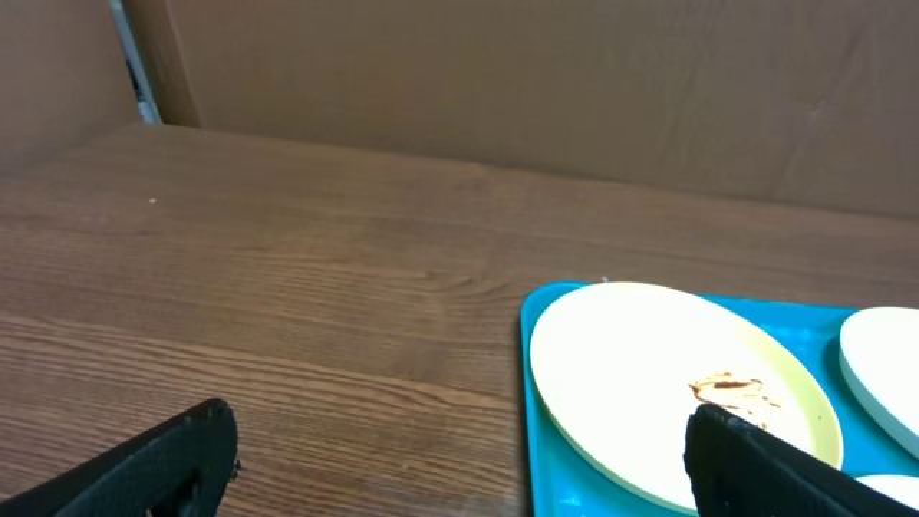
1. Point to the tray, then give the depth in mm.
(543,440), 276 millimetres
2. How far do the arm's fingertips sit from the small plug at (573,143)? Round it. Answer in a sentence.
I can't spot any small plug.
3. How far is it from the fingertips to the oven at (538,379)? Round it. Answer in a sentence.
No oven in view, so I can't say.
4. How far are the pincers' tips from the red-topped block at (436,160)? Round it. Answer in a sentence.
There isn't a red-topped block in this view.
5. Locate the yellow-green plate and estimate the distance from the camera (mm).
(675,388), 312 millimetres
